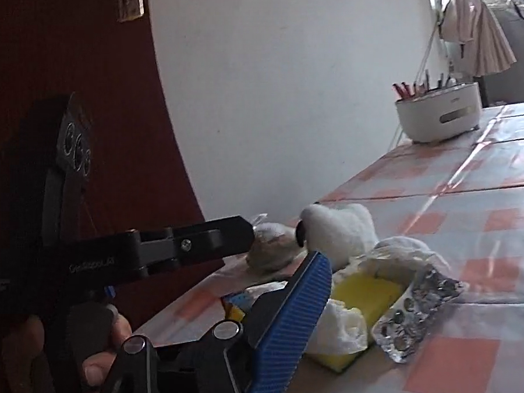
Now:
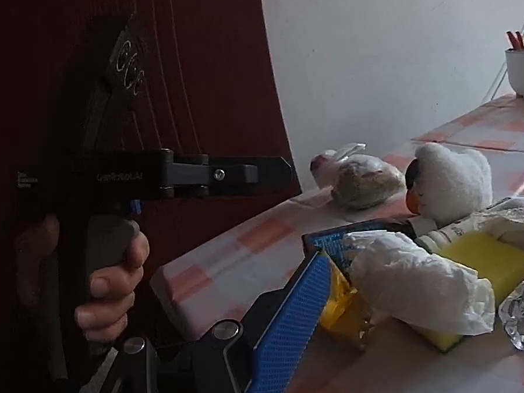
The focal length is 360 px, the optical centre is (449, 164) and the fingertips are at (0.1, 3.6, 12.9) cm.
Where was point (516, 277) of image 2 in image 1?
[386, 304]
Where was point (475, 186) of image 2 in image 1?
[354, 235]
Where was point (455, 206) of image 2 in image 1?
[338, 255]
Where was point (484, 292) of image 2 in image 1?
[355, 319]
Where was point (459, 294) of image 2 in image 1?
[331, 322]
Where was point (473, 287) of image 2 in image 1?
[341, 315]
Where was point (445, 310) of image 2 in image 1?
[323, 336]
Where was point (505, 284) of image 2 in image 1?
[377, 311]
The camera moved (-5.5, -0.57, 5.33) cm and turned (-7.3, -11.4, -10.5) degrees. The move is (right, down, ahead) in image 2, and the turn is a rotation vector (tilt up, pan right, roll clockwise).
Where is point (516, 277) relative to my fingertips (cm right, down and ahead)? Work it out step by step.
Match in image 1: (386, 304)
Lens distortion: too large to triangulate
Depth ~ 22.8 cm
Right of the camera ~ 4.5 cm
Down from the camera ~ 7.5 cm
From the fingertips = (right, down, depth) - fingertips = (4.5, 7.5, 22.8) - (0.1, 3.6, 12.9) = (4.4, 3.9, 9.9) cm
If I closed now, would that point be between the fingertips? no
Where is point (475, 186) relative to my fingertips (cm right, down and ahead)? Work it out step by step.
Match in image 1: (354, 235)
Lens distortion: too large to triangulate
Depth ~ 31.7 cm
Right of the camera = (x - centre x) * depth / focal length = (475 - 449) * 31.7 / 360 = 2.3 cm
Down from the camera = (y - centre y) * depth / focal length = (186 - 164) * 31.7 / 360 = 1.9 cm
From the fingertips = (right, down, depth) - fingertips = (2.3, 1.9, 31.7) - (0.1, 3.6, 12.9) = (2.2, -1.7, 18.8) cm
If I closed now, would that point be between the fingertips? no
